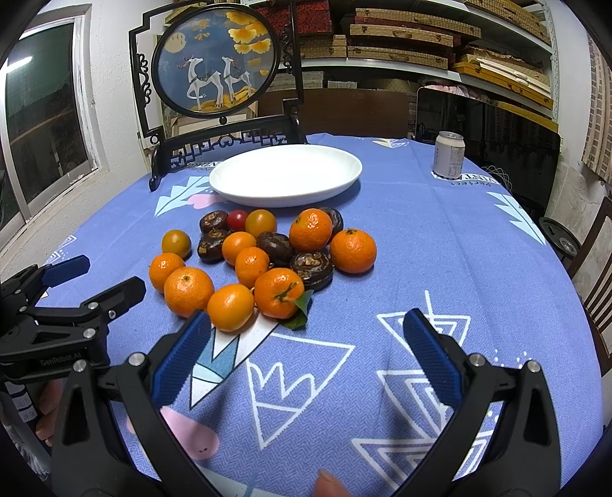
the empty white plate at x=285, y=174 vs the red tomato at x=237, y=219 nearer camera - the red tomato
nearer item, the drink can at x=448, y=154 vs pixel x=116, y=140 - the drink can at x=448, y=154
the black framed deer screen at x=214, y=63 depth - 391 mm
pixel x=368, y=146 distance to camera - 562 mm
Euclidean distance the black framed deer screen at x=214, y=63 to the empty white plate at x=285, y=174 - 333 mm
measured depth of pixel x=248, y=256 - 199 mm
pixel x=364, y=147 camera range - 558 mm
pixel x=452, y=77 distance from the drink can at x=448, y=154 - 951 mm
